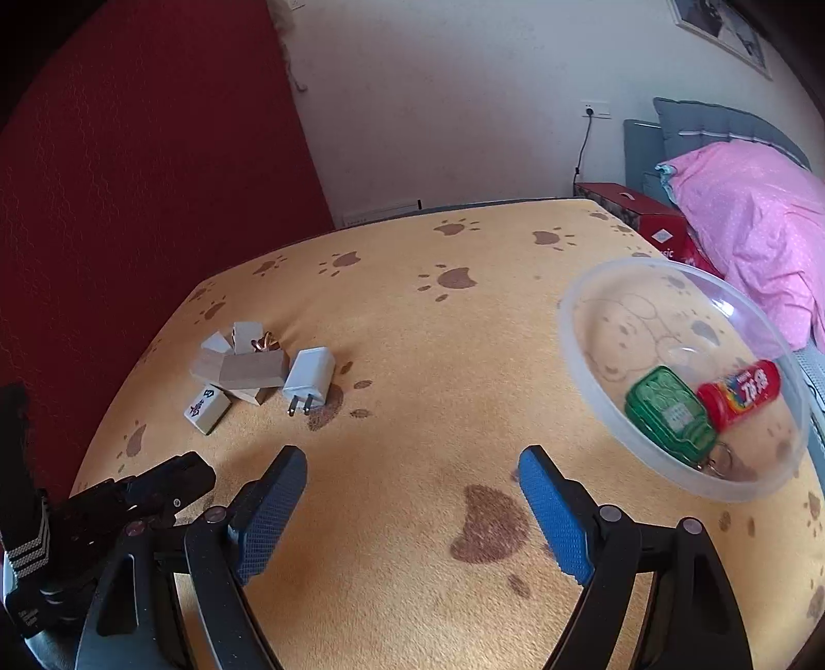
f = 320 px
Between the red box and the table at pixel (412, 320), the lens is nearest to the table.
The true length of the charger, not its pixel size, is 4.8 centimetres.
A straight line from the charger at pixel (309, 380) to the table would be 10.6 centimetres long.
